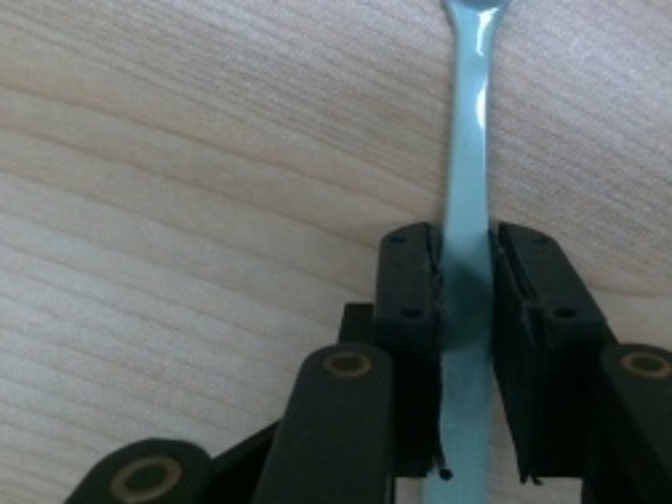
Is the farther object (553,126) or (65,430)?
(65,430)

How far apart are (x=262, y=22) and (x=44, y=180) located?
0.05m

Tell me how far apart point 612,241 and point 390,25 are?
57mm

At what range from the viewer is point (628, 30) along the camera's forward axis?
9.4 cm

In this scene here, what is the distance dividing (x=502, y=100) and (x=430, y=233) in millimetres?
29

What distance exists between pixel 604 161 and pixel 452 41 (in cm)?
3.5

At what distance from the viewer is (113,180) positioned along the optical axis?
112 mm

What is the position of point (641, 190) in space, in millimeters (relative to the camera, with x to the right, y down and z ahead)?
(56, -11, 100)

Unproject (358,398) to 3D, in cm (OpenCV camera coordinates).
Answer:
(0.3, 1.7, 6.7)

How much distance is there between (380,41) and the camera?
10.0cm

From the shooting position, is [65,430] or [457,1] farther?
[65,430]

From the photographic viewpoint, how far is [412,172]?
10.4cm

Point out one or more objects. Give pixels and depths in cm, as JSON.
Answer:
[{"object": "pale blue toothbrush", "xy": [468, 116], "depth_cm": 9.8}, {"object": "wooden table", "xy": [118, 116], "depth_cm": 10.9}]

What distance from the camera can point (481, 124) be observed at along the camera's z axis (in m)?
0.10

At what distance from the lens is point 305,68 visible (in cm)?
10.2

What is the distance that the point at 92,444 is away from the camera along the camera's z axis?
0.13 m

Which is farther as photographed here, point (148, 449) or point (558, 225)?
point (558, 225)

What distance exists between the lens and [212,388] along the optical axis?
120 mm
